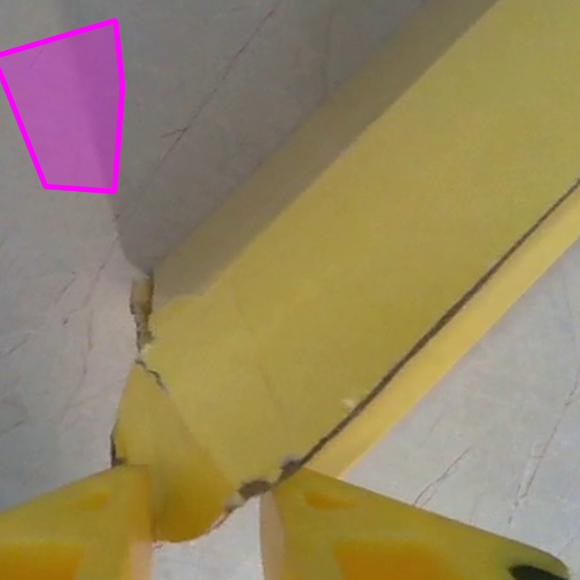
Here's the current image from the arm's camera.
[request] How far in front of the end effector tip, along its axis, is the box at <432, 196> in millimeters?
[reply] 20 millimetres
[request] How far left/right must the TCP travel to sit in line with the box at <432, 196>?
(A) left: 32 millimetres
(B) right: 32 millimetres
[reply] (B)
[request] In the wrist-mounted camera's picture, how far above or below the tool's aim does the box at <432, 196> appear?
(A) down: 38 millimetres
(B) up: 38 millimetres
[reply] (B)
